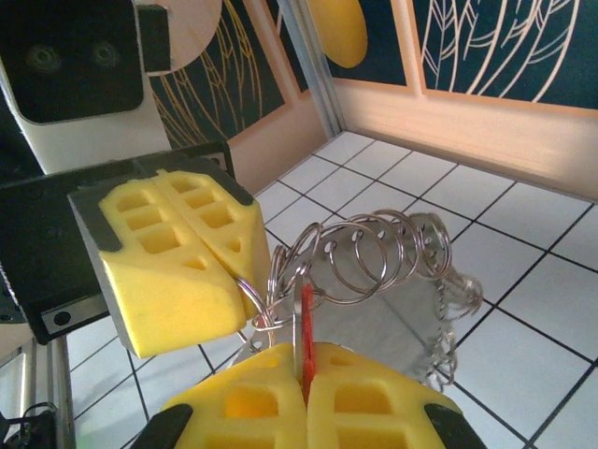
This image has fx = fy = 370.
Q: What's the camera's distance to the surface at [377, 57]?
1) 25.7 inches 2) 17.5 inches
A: 1
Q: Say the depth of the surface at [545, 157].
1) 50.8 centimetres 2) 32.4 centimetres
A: 1
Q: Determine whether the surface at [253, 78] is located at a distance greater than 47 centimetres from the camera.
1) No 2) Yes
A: 2
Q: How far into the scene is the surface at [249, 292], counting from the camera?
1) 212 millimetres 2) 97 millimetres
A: 2
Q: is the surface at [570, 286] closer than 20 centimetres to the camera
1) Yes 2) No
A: 2
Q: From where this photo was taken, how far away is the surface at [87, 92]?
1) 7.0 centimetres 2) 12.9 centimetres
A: 2
